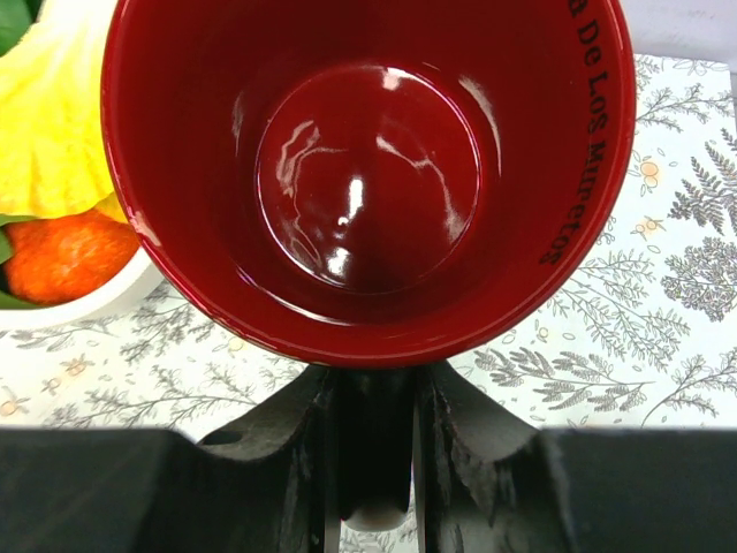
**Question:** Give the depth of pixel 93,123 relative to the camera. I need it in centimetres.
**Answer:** 24.8

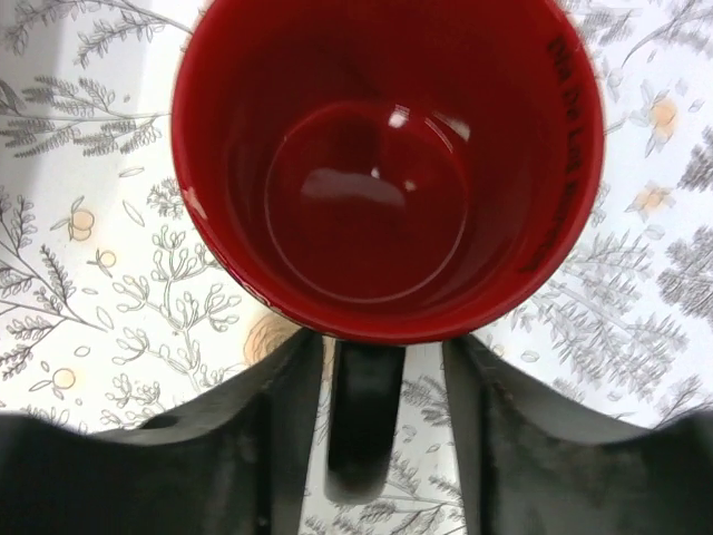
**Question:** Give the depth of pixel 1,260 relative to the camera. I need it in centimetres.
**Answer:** 21.4

